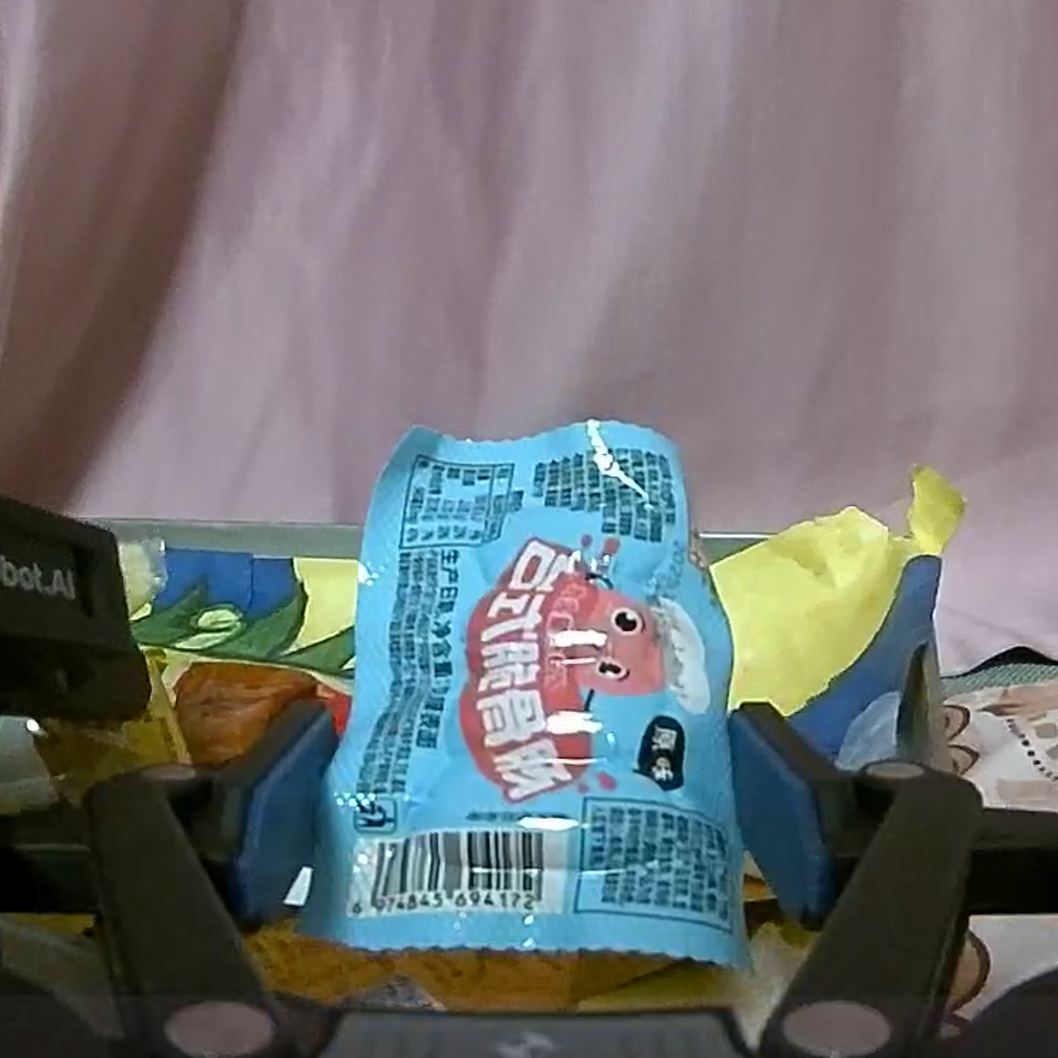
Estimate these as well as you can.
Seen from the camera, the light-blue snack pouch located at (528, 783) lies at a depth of 12.3 cm.
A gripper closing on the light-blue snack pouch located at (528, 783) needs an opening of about 4.9 cm.
